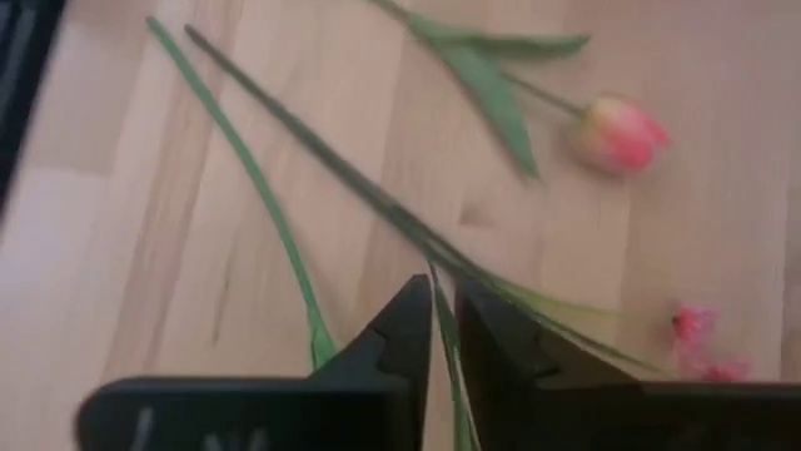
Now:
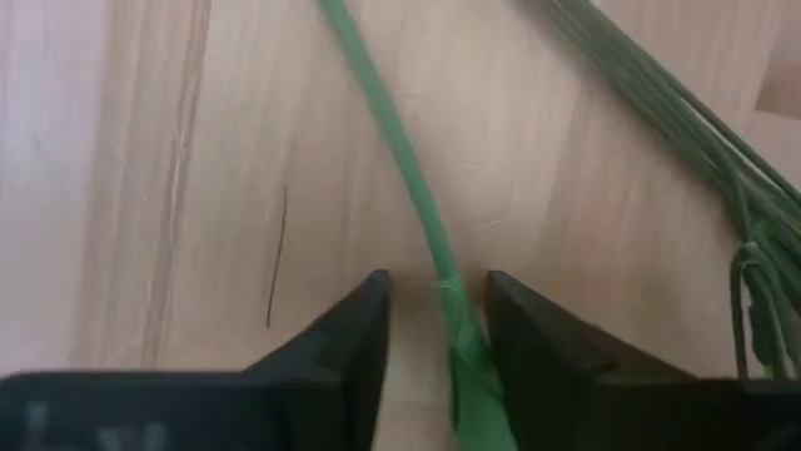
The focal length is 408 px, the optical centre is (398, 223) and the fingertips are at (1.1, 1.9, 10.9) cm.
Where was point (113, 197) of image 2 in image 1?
[145, 271]
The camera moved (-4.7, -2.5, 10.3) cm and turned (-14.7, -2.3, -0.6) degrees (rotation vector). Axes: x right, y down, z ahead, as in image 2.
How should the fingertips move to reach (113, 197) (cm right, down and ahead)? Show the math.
Match in image 1: (145, 271)
Lens distortion: too large to triangulate
Estimated depth ≈ 9.8 cm
Right of the camera = (x − centre x) × depth / focal length = (113 − 398) × 9.8 / 408 = -6.8 cm
Down from the camera = (y − centre y) × depth / focal length = (197 − 223) × 9.8 / 408 = -0.6 cm
Offset = (right, down, depth) − fingertips = (-6.8, -0.6, 9.8) − (1.1, 1.9, 10.9) = (-7.9, -2.5, -1.1) cm
If I closed now, would that point be between the fingertips? no
